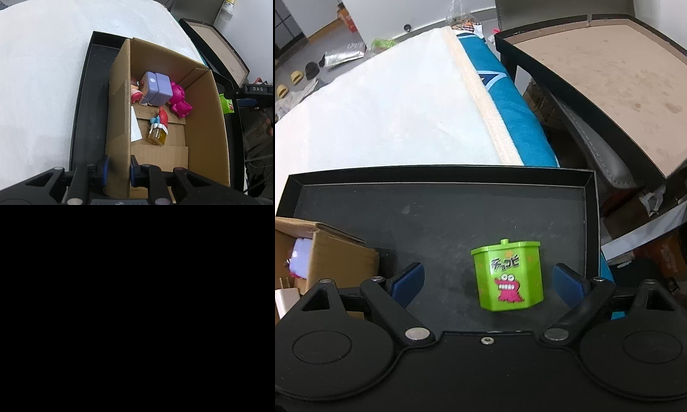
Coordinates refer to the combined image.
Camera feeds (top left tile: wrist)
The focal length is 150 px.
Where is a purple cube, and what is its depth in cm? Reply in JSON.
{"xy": [155, 90], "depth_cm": 23.1}
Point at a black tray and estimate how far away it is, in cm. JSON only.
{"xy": [88, 100], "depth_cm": 24.7}
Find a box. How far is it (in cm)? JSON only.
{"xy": [161, 109], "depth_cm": 24.7}
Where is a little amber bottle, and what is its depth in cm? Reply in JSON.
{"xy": [157, 136], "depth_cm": 23.0}
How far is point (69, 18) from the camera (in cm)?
29.1
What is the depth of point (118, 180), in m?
0.138
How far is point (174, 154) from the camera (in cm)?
24.9
